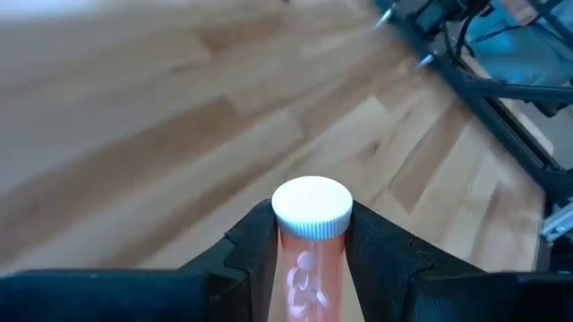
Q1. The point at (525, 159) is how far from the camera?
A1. 50.9cm

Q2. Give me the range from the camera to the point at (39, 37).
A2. 23.0cm

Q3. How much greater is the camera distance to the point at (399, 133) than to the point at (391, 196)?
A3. 6.0cm

